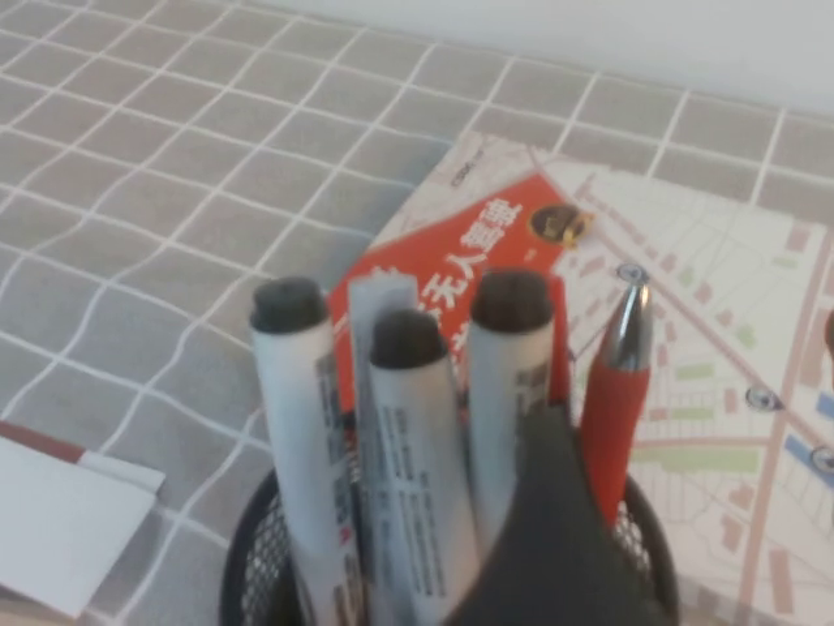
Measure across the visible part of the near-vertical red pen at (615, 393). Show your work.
Physical size ≈ 1.1 cm
Edge pixels: (587, 387), (644, 400)
Apparent size = √((644 - 587)² + (400 - 387)²) = 58 px
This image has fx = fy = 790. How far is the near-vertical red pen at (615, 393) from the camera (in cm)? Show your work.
Distance = focal length · physical size / apparent size = 790 · 1.1 / 58 = 15.0 cm
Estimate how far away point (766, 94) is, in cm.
42.4
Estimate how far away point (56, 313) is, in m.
0.357
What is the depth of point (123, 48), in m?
0.509
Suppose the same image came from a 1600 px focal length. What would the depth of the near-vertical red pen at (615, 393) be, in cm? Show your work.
Distance = focal length · physical size / apparent size = 1600 · 1.1 / 58 = 30.3 cm
